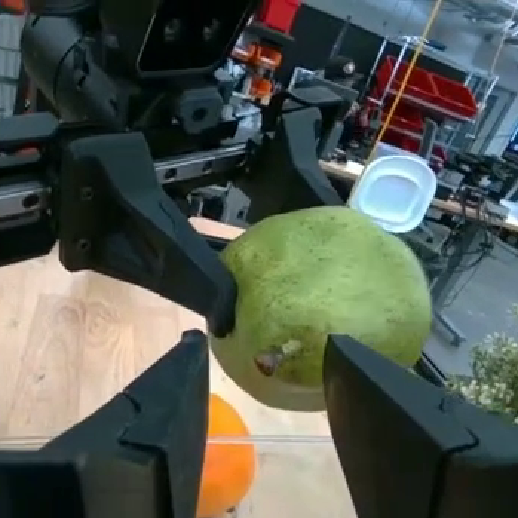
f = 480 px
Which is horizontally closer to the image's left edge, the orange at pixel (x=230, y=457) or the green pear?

The orange

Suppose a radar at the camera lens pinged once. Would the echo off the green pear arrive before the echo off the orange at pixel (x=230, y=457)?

Yes

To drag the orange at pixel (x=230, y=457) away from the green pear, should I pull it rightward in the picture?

No

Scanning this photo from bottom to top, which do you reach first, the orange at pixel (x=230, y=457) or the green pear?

The orange

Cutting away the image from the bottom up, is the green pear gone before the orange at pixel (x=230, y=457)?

No

